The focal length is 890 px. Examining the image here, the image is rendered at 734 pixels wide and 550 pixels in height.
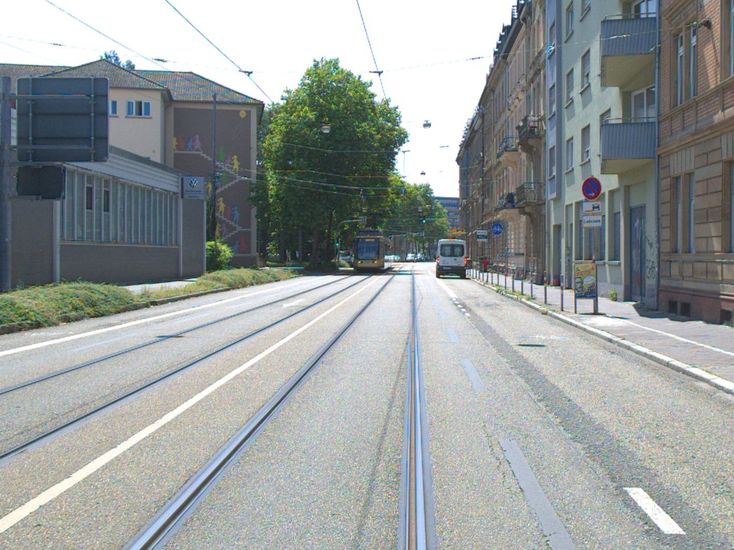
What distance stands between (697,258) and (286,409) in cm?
1442

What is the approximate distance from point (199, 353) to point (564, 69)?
28751 millimetres

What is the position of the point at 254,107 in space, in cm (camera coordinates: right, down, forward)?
(-986, -1402, 7812)

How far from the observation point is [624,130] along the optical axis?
23.8m

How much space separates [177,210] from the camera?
51.3 m

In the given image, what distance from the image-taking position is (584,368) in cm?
1229

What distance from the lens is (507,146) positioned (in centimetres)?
6055

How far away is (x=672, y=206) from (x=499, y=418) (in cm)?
1605

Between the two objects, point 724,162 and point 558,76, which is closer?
point 724,162

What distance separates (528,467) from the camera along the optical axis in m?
6.28

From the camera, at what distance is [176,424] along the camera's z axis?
26.5ft

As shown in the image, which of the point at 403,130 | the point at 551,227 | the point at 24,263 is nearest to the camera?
the point at 24,263

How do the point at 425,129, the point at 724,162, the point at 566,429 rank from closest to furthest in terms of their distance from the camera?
the point at 566,429
the point at 724,162
the point at 425,129

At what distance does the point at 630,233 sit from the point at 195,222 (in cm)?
3363

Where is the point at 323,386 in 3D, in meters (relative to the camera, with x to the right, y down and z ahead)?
(-0.52, 1.25, 10.56)

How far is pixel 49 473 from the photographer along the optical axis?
6.27 metres

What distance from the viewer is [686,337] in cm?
1609

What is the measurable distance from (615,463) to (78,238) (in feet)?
107

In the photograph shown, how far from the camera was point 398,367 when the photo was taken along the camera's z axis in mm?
12205

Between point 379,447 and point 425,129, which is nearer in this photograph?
point 379,447

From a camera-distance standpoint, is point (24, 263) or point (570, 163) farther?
point (570, 163)

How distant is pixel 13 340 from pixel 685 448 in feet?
43.2

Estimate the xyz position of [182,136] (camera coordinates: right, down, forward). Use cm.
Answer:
(-1585, -1139, 7750)
